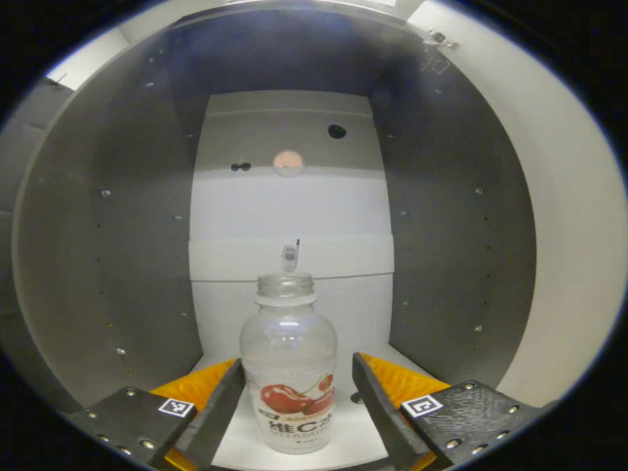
Input: I'd like the distance from the camera to point column 192, row 381.
Output: 3.6 inches.
Input: Report the point-to-point distance between point column 192, row 381 and the white back panel @ column 290, row 211.
Output: 12.6 inches.
Input: Estimate the distance from the camera to the white back panel @ column 290, row 211.
Output: 14.8 inches.
Input: Looking at this photo, is point column 366, row 337 farther from the camera than point column 467, row 223?
Output: Yes.
Input: Point column 415, row 204 to point column 467, row 223, how far?
Output: 4.4 inches.
Input: Figure out whether point column 415, row 204 or point column 474, row 183 is nearer the camera.
Output: Point column 474, row 183.
